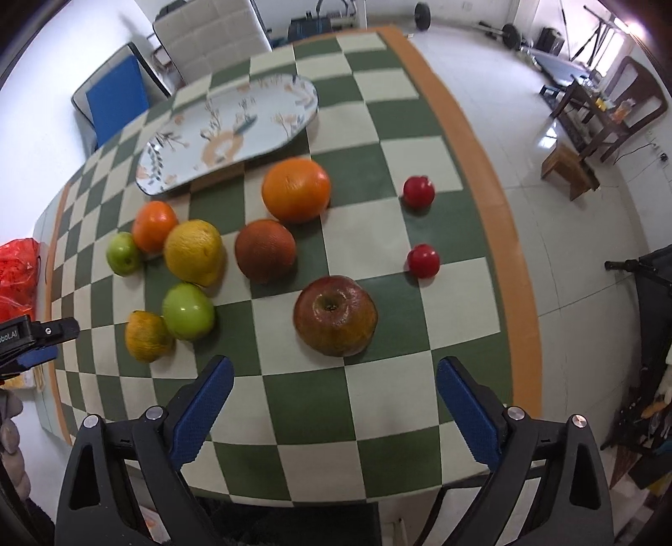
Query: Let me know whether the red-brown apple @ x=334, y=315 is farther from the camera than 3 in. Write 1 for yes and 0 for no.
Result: 1
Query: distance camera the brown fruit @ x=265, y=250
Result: 7.9 in
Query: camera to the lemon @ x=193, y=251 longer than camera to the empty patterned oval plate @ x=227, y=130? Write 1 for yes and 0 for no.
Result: 0
